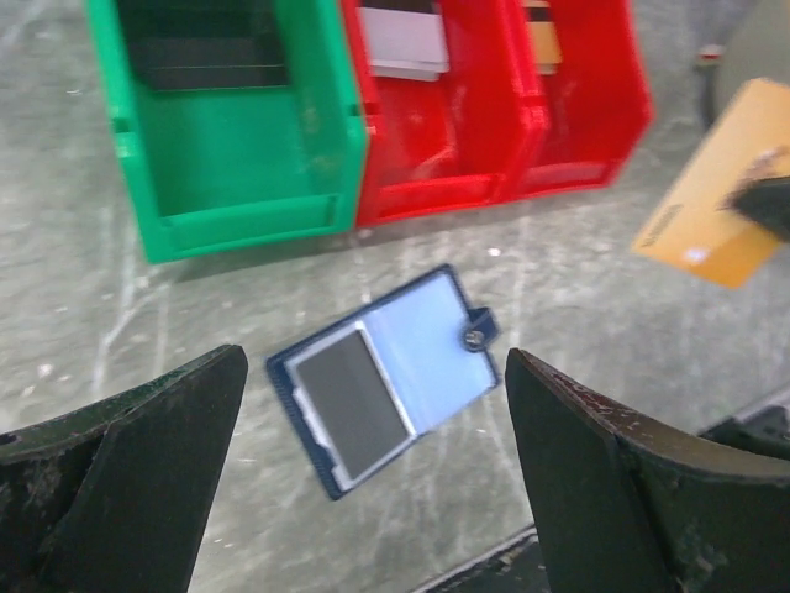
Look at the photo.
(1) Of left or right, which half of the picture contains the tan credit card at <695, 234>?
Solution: Right
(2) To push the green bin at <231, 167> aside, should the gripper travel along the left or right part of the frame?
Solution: Left
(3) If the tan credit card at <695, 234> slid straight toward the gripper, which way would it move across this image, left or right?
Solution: Left
